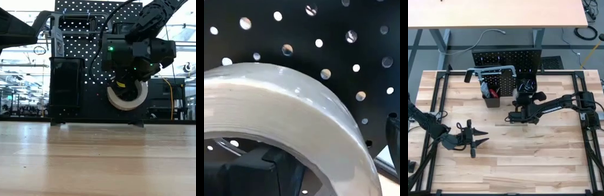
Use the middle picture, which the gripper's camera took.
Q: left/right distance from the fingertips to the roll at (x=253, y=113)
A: For the roll at (x=253, y=113): 3.6 cm left.
